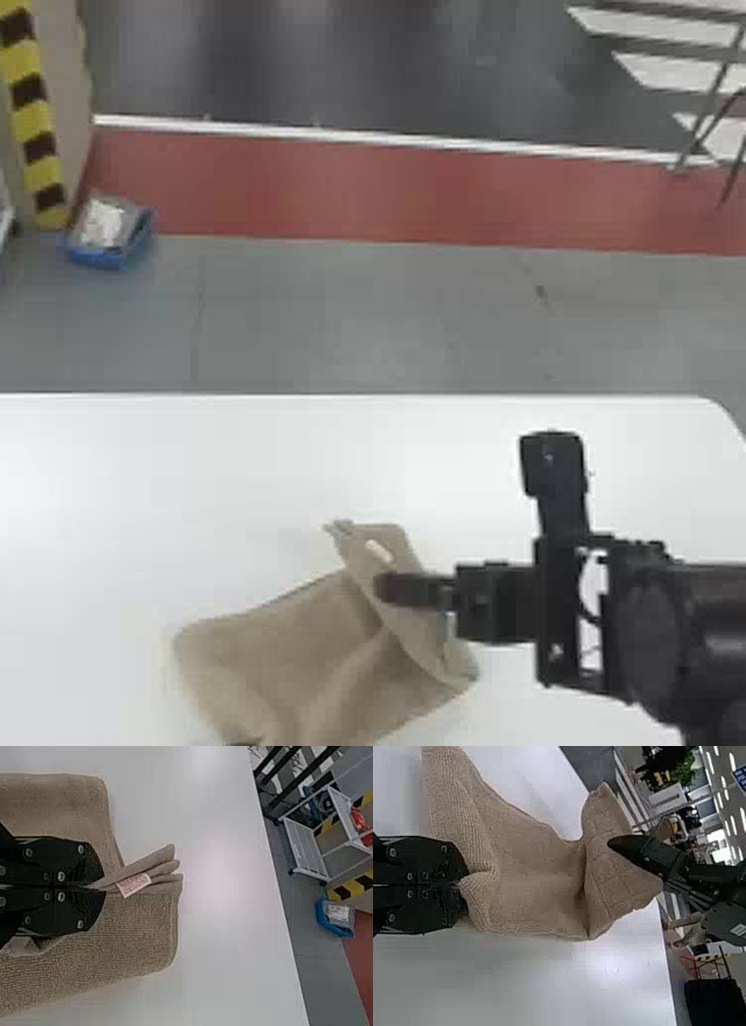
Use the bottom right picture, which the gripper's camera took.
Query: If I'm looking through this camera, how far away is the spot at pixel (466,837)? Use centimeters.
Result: roughly 22.1 cm
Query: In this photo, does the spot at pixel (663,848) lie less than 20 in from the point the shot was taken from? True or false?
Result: true
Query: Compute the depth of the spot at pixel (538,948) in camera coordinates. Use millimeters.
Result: roughly 306 mm
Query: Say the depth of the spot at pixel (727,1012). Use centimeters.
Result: roughly 379.4 cm
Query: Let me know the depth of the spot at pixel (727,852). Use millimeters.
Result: roughly 8664 mm
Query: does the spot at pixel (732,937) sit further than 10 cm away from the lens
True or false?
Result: true
